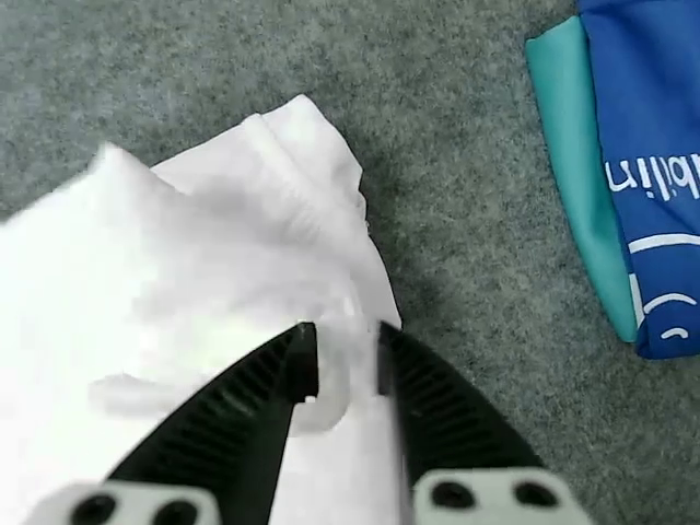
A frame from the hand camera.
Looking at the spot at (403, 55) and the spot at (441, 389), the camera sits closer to the spot at (441, 389).
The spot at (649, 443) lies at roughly 23.1 centimetres from the camera.
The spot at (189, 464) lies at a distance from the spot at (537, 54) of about 20.9 centimetres.
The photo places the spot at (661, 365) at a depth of 23.5 centimetres.
